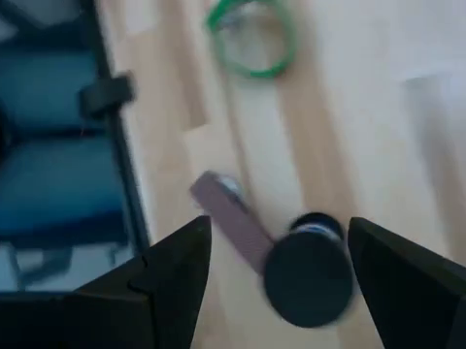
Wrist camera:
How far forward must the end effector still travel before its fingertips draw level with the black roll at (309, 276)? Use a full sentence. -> Only counting the approach direction, the black roll at (309, 276) is forward of the fingertip plane by 24 millimetres.
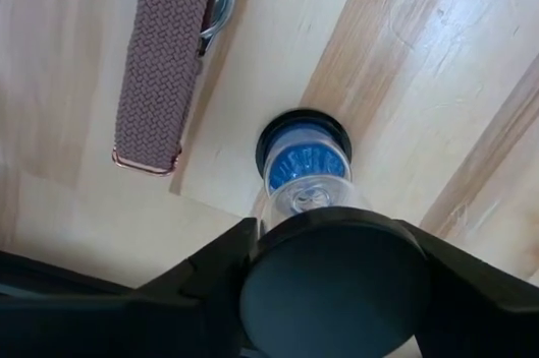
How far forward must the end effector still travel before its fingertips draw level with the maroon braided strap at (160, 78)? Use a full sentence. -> Only counting the approach direction, the maroon braided strap at (160, 78) is forward of the fingertip plane by 36 millimetres.
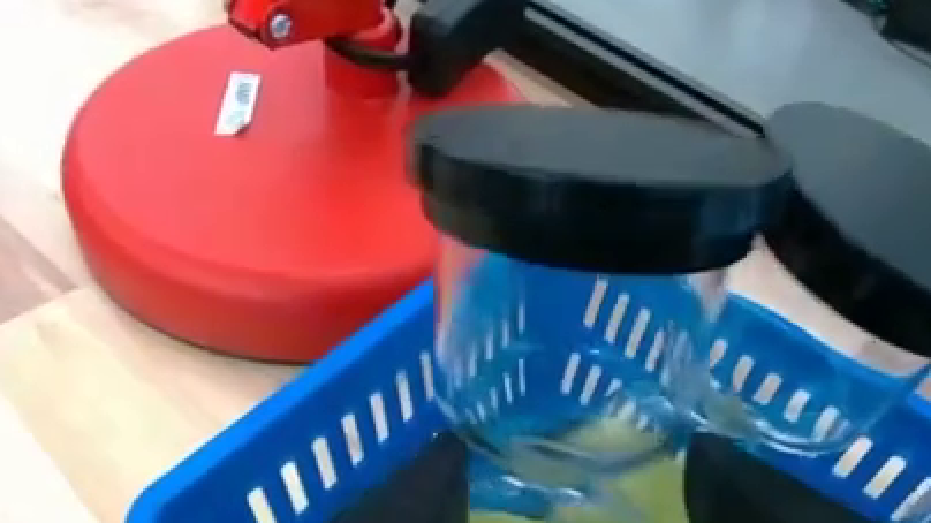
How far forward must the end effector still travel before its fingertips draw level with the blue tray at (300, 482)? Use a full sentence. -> Only counting the approach direction, the blue tray at (300, 482) is forward of the fingertip plane by 17 millimetres.
